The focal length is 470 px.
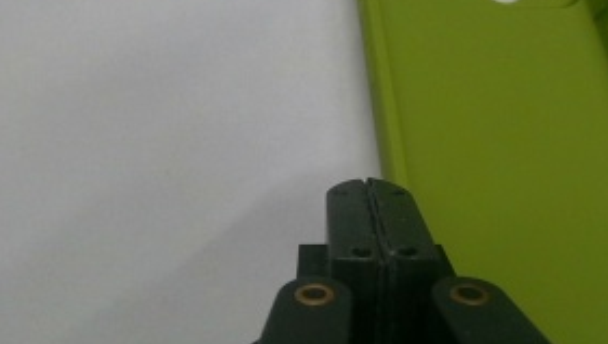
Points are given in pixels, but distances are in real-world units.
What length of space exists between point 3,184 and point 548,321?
0.439 ft

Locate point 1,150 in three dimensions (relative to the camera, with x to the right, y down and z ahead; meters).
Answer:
(-0.079, -0.006, 0.123)

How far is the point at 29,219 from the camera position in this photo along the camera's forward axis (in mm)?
115

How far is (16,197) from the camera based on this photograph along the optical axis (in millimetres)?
118

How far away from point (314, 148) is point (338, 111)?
13 millimetres

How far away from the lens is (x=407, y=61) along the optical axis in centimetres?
13.6

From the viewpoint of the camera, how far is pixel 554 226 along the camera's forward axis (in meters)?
0.107

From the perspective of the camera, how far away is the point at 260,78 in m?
0.135

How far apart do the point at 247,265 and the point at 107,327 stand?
34mm

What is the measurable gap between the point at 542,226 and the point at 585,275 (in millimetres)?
14

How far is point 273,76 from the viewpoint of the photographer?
13.5 centimetres

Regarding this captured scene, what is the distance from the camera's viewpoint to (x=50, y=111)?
0.129 metres

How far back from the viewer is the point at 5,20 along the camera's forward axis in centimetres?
14.2

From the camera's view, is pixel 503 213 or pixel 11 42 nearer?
pixel 503 213

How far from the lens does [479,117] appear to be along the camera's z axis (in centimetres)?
12.9

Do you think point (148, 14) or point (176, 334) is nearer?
point (176, 334)

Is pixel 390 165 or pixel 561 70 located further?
pixel 561 70

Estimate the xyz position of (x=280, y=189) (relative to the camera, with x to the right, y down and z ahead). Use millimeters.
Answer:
(-6, 5, 120)

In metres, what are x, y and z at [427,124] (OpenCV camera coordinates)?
(0.034, -0.013, 0.127)

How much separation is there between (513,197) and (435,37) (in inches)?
2.19

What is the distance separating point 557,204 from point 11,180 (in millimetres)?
137
